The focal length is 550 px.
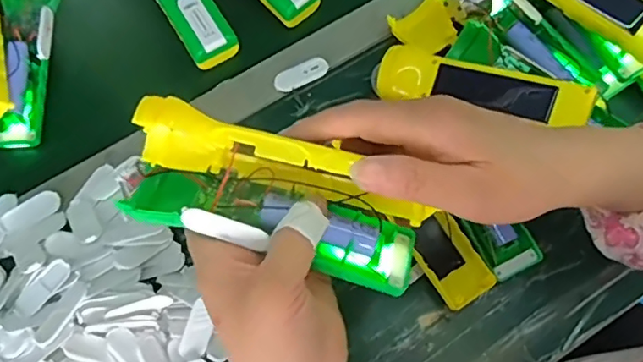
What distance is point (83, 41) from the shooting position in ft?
1.74

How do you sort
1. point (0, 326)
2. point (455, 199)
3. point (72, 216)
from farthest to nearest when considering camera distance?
point (72, 216), point (0, 326), point (455, 199)

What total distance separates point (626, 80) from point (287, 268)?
1.111 ft

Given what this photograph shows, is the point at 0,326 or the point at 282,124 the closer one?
the point at 0,326

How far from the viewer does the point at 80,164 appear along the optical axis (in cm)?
47.6

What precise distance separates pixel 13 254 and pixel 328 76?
29.5cm

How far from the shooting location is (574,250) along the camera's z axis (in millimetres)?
429

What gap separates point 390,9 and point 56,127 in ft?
1.06

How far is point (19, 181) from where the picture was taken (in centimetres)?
47.3

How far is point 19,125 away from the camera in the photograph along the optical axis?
482 mm

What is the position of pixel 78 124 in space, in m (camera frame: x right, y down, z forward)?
(-0.220, -0.051, 0.500)

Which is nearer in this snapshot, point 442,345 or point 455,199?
point 455,199

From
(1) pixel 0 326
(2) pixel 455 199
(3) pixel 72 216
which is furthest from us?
(3) pixel 72 216

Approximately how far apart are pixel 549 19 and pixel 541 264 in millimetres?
206

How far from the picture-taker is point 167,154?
308mm

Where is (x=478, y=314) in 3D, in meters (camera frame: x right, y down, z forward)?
(0.119, 0.101, 0.420)

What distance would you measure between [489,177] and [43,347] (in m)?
0.32

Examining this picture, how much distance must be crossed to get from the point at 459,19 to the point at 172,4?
9.93 inches

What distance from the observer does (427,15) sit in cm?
48.5

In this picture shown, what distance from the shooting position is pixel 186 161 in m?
0.31

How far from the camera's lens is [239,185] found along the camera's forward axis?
1.022 ft

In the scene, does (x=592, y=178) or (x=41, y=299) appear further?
(x=41, y=299)

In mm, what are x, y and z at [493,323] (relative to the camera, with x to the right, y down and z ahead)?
(131, 108, 420)
